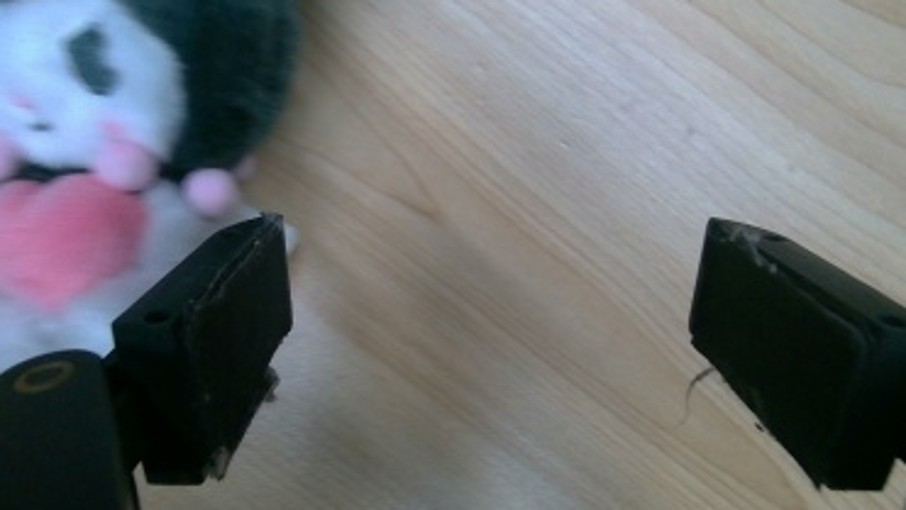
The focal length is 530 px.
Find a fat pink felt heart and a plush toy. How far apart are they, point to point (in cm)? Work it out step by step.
Fat pink felt heart: pixel (52, 233), depth ≈ 9.1 cm
Plush toy: pixel (113, 37), depth ≈ 8.9 cm
Difference across the image ≈ 3.5 cm
Depth difference = 9.1 - 8.9 = 0.2 cm
Distance = √(difference across the image² + depth difference²) = √(3.5² + 0.2²) = 3.5 cm
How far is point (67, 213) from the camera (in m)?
0.09
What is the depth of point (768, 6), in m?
0.15
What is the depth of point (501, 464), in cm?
15.3
